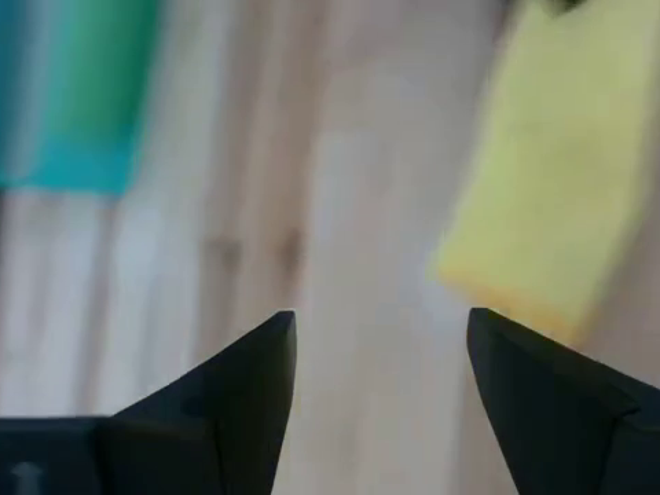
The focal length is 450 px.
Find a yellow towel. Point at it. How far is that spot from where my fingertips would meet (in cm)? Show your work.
Where the fingertips would meet: pixel (379, 329), depth: about 11.0 cm
Yellow towel: pixel (549, 212), depth: about 16.3 cm
Forward = object depth - fingertip depth = 16.3 - 11.0 = 5.3 cm
Right of the fingertips: about 6.8 cm
Down from the fingertips: about -3.4 cm
Straight-line distance = sqrt(forward^2 + right^2 + down^2) = sqrt(5.3^2 + 6.8^2 + (-3.4)^2) = 9.3 cm
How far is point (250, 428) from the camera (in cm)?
7.1
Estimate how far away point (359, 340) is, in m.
0.205
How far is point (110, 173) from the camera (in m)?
0.318
